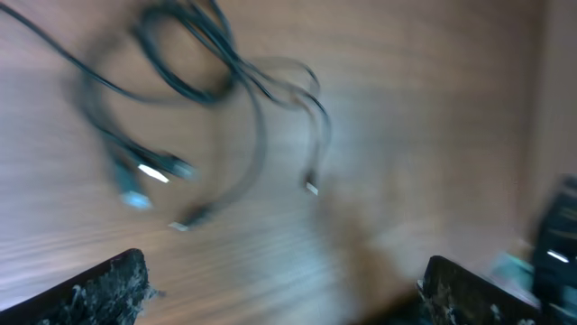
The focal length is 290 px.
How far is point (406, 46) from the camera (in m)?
0.423
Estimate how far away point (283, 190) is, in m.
0.329
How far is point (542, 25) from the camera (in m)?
0.707
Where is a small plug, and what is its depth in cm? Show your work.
Position in the image: (196, 215)
Edge pixels: (177, 228), (208, 207)
Span in the image = sqrt((208 - 177)^2 + (228 - 207)^2) = 37 px
Real span ≈ 3.4 cm
Depth = focal length * real span / span in the image = 290 * 3.4 / 37 = 26.6 cm
